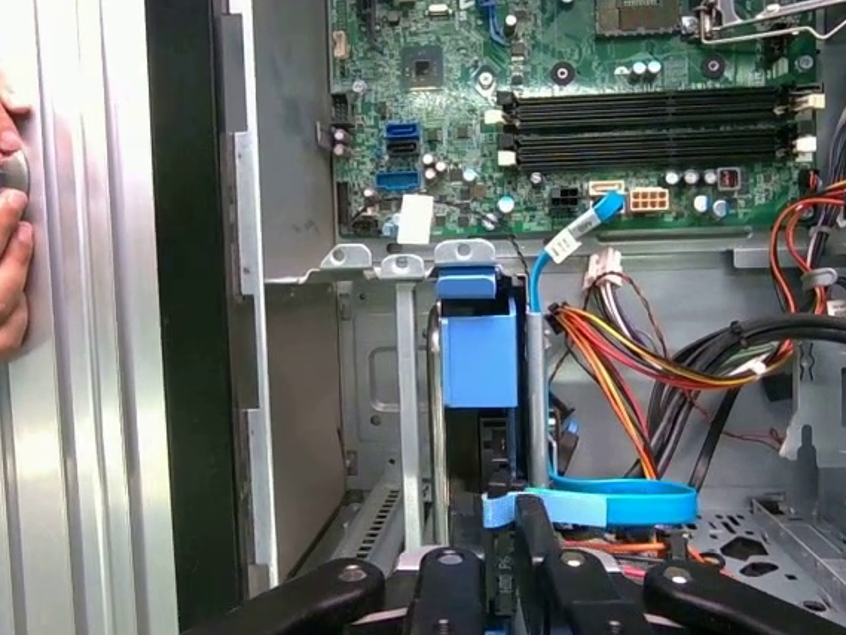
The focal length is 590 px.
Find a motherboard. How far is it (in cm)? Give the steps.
Position in the image: (522, 76)
Endpoints: (332, 86), (815, 86)
Span in pixels = 815 - 332 = 483 px
Physical span ≈ 24.0 cm
Depth = focal length * physical span / span in pixels = 590 * 24.0 / 483 = 29.3 cm
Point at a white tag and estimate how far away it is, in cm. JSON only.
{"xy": [417, 213], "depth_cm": 25.3}
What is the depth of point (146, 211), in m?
0.340
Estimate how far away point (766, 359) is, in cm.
26.3
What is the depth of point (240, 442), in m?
0.162
